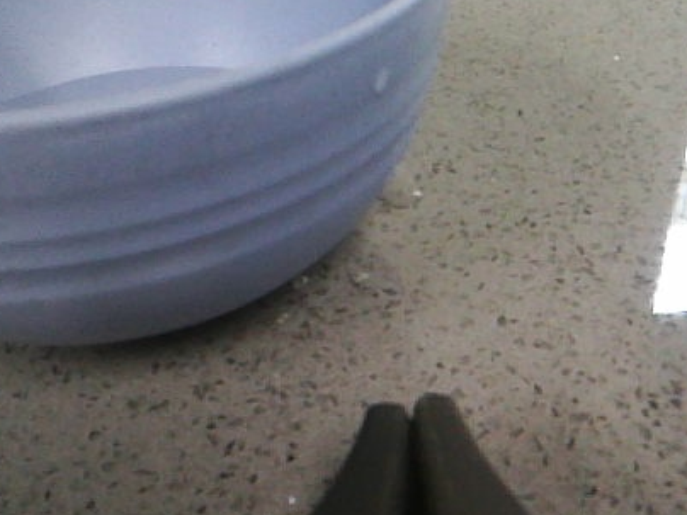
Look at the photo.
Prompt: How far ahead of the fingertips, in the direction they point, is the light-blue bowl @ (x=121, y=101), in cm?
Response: 1.0

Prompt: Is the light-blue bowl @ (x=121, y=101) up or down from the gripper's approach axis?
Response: up

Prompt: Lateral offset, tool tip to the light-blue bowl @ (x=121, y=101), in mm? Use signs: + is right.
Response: -39

